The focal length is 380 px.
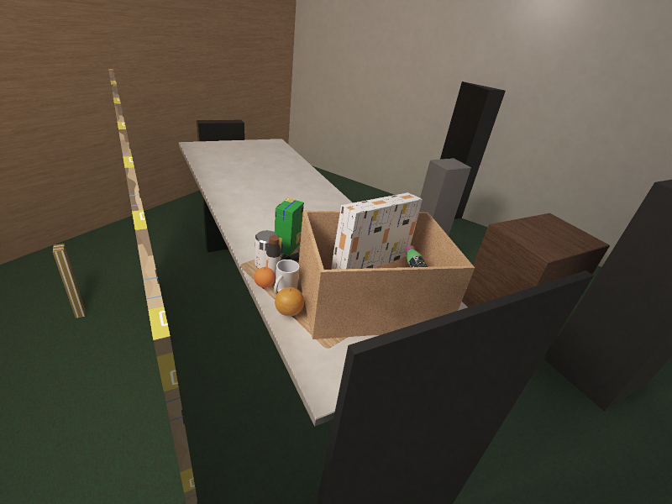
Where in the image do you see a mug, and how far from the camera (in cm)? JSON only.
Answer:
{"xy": [286, 277], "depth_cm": 107.7}

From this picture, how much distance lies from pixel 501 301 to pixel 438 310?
0.313 metres

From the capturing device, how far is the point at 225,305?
2.403 metres

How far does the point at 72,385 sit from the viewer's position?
5.960ft

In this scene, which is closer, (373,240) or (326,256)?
(373,240)

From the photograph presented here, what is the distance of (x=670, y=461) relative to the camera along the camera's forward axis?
1870 mm

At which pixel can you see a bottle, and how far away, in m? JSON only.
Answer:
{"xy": [273, 253], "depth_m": 1.125}

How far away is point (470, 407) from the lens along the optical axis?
3.090 feet

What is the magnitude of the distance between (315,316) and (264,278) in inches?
9.41

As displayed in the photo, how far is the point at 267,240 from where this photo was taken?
1.156 m

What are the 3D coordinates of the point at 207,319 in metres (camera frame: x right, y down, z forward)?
(-0.770, 0.407, 2.282)

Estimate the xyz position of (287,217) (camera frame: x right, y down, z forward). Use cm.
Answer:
(-15.6, -11.2, 122.3)

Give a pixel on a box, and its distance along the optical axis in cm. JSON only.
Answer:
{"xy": [289, 224], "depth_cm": 123.5}

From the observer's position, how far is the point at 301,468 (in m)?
1.628

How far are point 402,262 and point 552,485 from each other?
4.320ft

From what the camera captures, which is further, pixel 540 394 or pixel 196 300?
pixel 196 300

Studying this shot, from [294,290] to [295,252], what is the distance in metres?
0.303

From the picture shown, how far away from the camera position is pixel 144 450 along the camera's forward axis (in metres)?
1.610

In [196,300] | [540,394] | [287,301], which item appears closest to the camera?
[287,301]

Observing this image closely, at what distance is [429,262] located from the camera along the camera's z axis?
3.875ft
